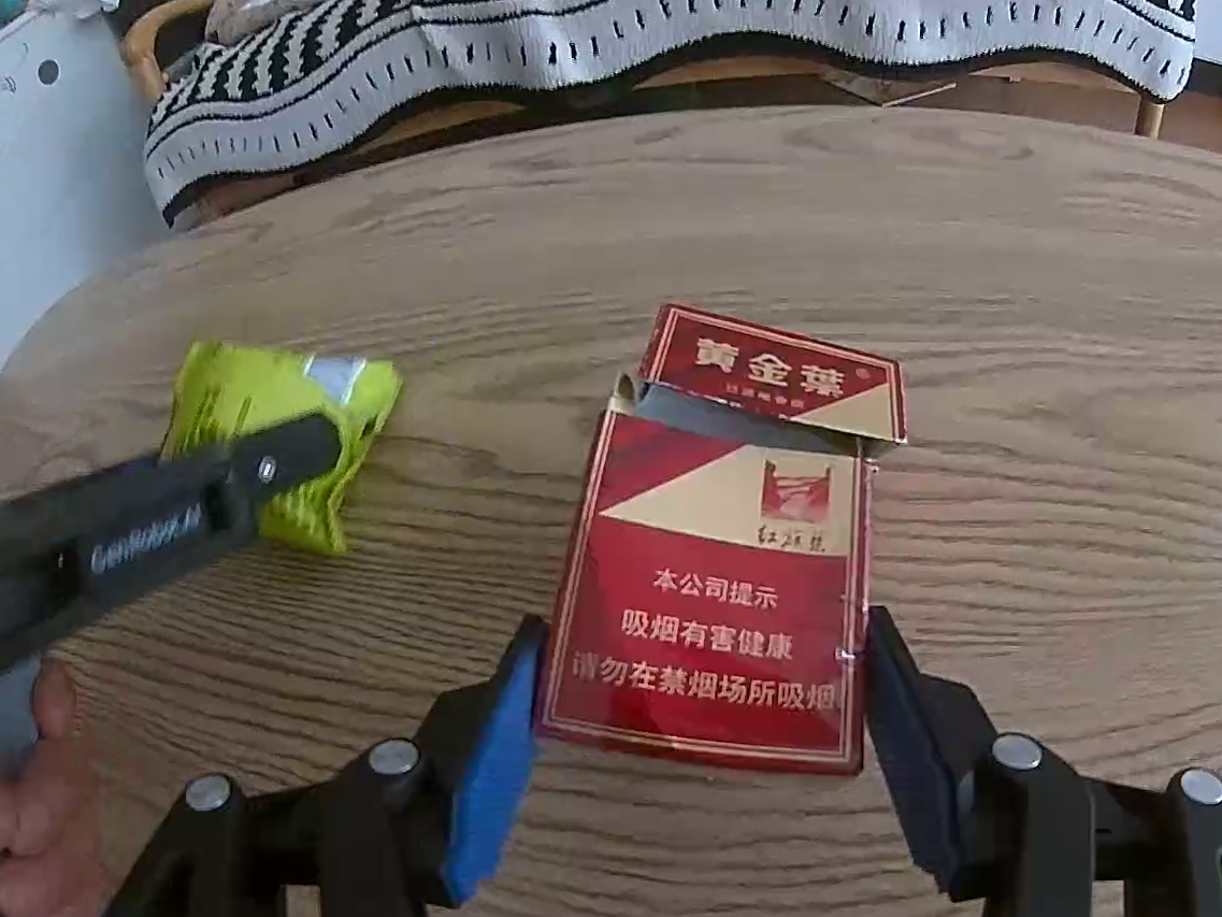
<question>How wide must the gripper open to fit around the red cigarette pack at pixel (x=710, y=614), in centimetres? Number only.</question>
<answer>5.3</answer>
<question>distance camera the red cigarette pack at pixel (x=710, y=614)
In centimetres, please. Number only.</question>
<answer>11.1</answer>
